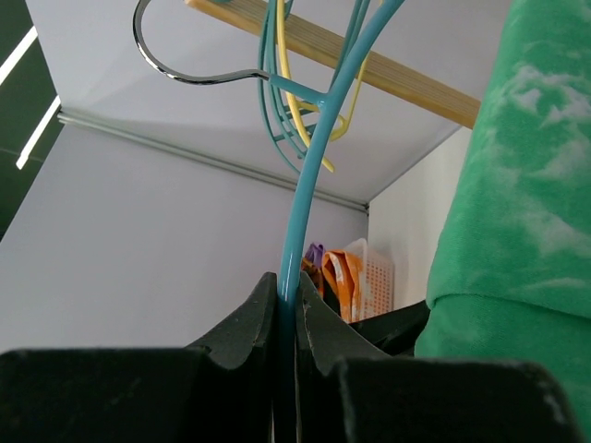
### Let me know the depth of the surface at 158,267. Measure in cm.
approx. 94.4 cm

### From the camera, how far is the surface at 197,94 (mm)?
approx. 872 mm

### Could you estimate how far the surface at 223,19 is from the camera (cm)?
approx. 41.2 cm

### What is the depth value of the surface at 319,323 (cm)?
approx. 8.9 cm

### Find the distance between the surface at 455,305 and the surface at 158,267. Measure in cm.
approx. 91.1 cm

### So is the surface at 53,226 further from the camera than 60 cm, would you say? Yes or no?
yes

